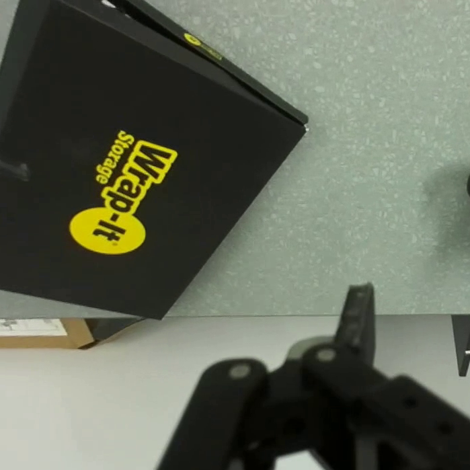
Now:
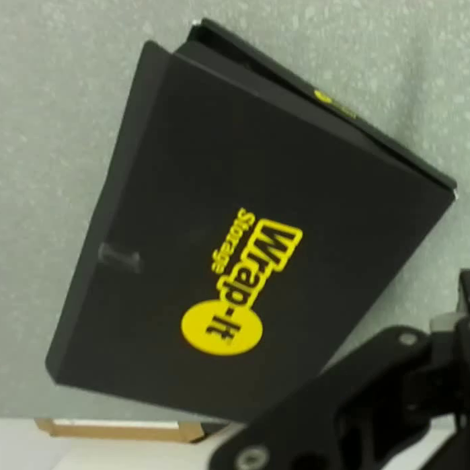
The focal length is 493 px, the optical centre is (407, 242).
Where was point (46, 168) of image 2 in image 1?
out of view
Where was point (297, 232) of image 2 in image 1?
[172, 153]
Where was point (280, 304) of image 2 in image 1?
[159, 212]
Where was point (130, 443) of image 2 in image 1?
[14, 350]
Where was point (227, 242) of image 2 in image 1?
[109, 158]
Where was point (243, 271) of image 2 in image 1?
[125, 183]
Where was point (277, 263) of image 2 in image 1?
[156, 178]
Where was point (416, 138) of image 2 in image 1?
[274, 80]
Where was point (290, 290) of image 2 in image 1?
[168, 201]
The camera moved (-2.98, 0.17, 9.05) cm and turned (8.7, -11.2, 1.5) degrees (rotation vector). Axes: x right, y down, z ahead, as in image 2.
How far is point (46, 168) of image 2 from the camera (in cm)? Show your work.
In image 1: out of view, so can't triangulate
Depth by eye ≈ 32.8 cm
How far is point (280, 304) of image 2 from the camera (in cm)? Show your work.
In image 1: (159, 212)
Lens distortion: small
Corrected for the turn = (159, 212) rotated by (-8.7, 11.2, -1.5) degrees = (270, 292)
Disparity in y = 292 − 304 = -12 px
Pixels from centre = 292 − 242 = 50 px
Depth = (focal length × move down − pixels from centre × move ahead) / disparity = (493 × 0.17 − 50 × 9.05) / (-12) = (83.81 − 452.5) / (-12) = -368.69 / (-12) = 30.7 cm
